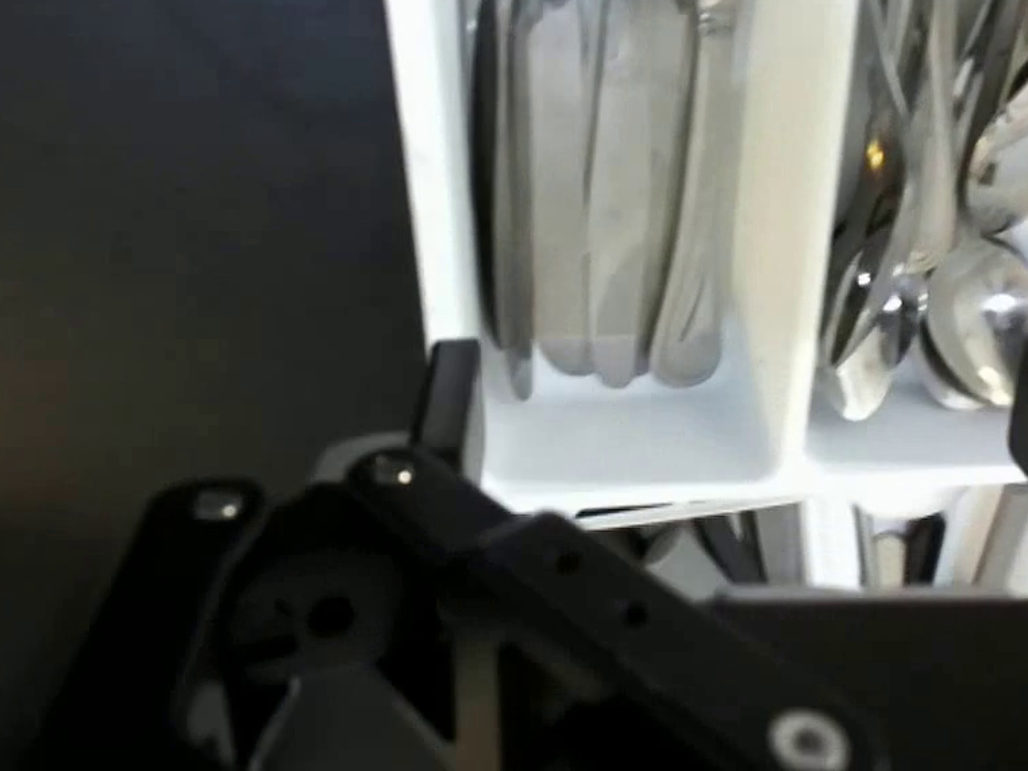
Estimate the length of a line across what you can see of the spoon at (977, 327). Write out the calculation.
Physical size: about 4.0 cm
Opposite edges: (954, 376), (1015, 252)
Size in pixels = sqrt((1015 - 954)^2 + (376 - 252)^2) = 138 px
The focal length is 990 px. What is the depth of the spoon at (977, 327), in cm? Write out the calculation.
Depth = focal length * physical size / size in pixels = 990 * 4.0 / 138 = 28.7 cm
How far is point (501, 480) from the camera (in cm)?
27.7
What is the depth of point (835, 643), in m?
0.090
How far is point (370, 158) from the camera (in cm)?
27.0
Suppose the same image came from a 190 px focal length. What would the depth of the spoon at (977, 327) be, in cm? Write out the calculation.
Depth = focal length * physical size / size in pixels = 190 * 4.0 / 138 = 5.5 cm
